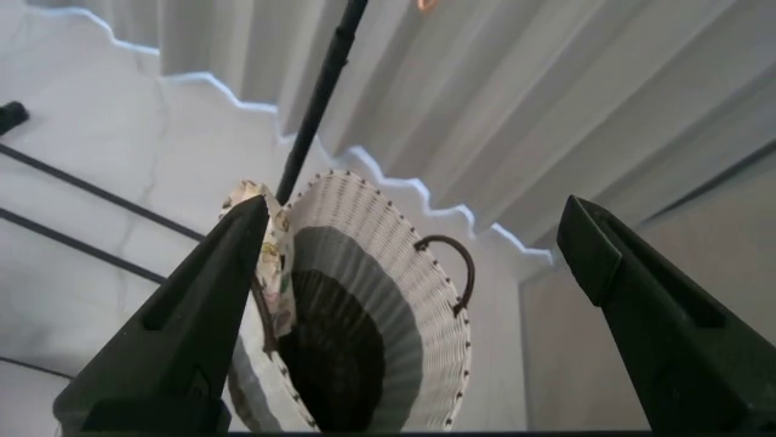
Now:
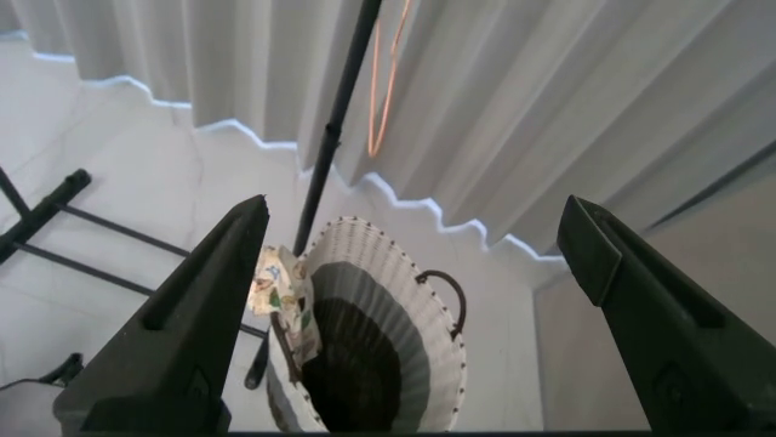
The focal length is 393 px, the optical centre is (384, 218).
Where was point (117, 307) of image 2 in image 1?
[46, 265]
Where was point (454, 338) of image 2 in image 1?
[456, 314]
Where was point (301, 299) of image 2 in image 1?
[281, 255]
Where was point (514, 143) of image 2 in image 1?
[515, 121]
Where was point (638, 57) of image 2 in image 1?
[657, 33]
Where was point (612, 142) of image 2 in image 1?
[616, 128]
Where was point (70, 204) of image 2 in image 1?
[2, 141]
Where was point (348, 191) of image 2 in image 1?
[331, 162]
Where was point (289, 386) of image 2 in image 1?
[260, 358]
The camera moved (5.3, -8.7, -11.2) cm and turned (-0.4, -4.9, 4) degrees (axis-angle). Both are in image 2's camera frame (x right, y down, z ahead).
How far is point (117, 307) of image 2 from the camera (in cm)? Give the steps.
Same point in image 1: (46, 265)
Lens distortion: small
With the camera's turn undone = (46, 265) rotated by (0.4, 4.9, -4) degrees = (104, 280)
Shift in y = 280 - 307 = -27 px
Pixels from centre = 280 - 218 = 62 px
Depth = (focal length × move down - pixels from centre × move ahead) / shift = (393 × (-8.7) - 62 × (-11.2)) / (-27) = (-3419.1 - (-694.4)) / (-27) = -2724.7 / (-27) = 100.9 cm
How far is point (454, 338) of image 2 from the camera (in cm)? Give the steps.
Same point in image 1: (456, 314)
Lens distortion: small
With the camera's turn undone = (456, 314) rotated by (0.4, 4.9, -4) degrees = (498, 306)
Shift in x = 498 - 454 = 44 px
Pixels from centre = 498 - 384 = 114 px
Depth = (focal length × move right - pixels from centre × move ahead) / shift = (393 × 5.3 - 114 × (-11.2)) / 44 = (2082.9 - (-1276.8)) / 44 = 3359.7 / 44 = 76.4 cm
